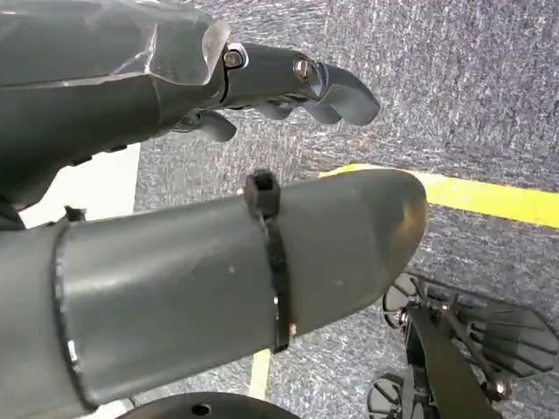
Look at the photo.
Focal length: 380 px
**Question:** how far the point at 557,301 from the point at 425,169
In m, please. Reply in plain English.
**Answer:** From the point at 557,301 to the point at 425,169 it is 0.244 metres.

**Question:** Given the point at 393,366 and the point at 489,347, return the one closer to the camera. Reply in plain English.
**Answer:** In this photo, of the point at 393,366 and the point at 489,347, the one closer to the camera is the point at 489,347.

**Question:** Find the distance between the point at 442,202 and the camera. In m, please. Reply in plain English.
**Answer:** The camera sees the point at 442,202 at a depth of 0.557 metres.

**Question:** Estimate how far from the lens the point at 479,285 is. In m, please. Reply in plain English.
**Answer:** The scene depth at the point at 479,285 is 0.530 metres.

**Question:** What's the camera's distance to the point at 425,169? In m, please. Reply in plain English.
**Answer:** The distance from the camera to the point at 425,169 is 0.573 metres.

**Question:** Can you tell if the point at 417,114 is closer to the camera than the point at 557,301?
**Answer:** no

**Question:** how far the point at 489,347 from the point at 479,285
In m, please. Reply in plain English.
**Answer:** The estimated distance from the point at 479,285 to the point at 489,347 is 0.086 metres.

